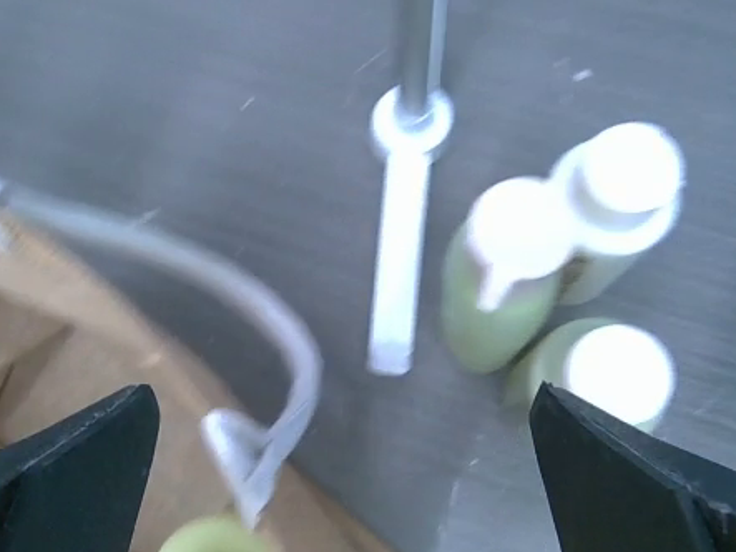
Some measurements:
* **the surface at column 298, row 278 vs the surface at column 635, row 401 nearer:** The surface at column 635, row 401
* **the surface at column 306, row 178/the surface at column 585, row 202 farther from lens:** The surface at column 306, row 178
* **depth at the surface at column 402, row 216:** 473 millimeters
* **depth reading for the surface at column 353, row 5:** 548 millimeters
